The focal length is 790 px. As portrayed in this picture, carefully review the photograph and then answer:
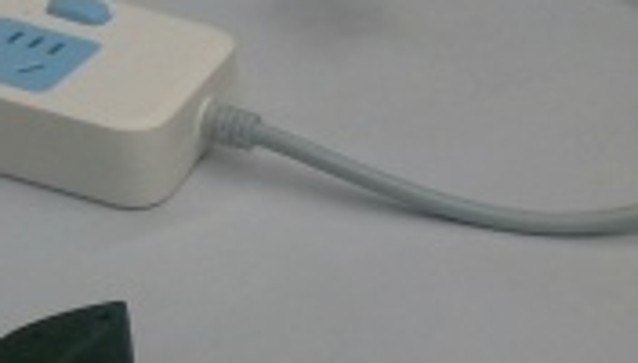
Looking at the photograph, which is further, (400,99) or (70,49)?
(400,99)

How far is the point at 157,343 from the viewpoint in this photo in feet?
0.666

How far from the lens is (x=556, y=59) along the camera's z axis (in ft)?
1.192

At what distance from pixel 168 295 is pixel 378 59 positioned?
16.2 cm

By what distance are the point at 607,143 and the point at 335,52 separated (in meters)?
0.119

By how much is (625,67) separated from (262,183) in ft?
0.662

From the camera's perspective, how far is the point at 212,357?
0.201 m

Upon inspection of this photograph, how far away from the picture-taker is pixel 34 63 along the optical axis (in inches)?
9.84

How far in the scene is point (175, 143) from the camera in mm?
244

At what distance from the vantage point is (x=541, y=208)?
268 mm

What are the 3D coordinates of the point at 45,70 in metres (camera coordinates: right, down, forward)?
(-0.077, -0.031, 0.247)

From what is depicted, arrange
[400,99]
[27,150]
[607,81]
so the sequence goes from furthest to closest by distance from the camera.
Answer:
1. [607,81]
2. [400,99]
3. [27,150]

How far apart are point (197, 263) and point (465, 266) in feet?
0.259

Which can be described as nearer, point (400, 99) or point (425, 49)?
point (400, 99)

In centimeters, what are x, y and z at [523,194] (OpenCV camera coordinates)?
(7.3, 0.4, 27.3)

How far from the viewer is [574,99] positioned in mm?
336

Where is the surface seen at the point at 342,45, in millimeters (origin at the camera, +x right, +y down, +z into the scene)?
(12, -57, 347)

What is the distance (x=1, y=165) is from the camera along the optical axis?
0.808ft

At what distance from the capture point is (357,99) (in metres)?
0.312

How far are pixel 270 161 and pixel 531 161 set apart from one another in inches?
3.82

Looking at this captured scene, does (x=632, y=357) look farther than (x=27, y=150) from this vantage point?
No

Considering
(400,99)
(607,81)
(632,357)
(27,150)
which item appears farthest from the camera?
(607,81)

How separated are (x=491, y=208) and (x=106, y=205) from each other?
118 mm
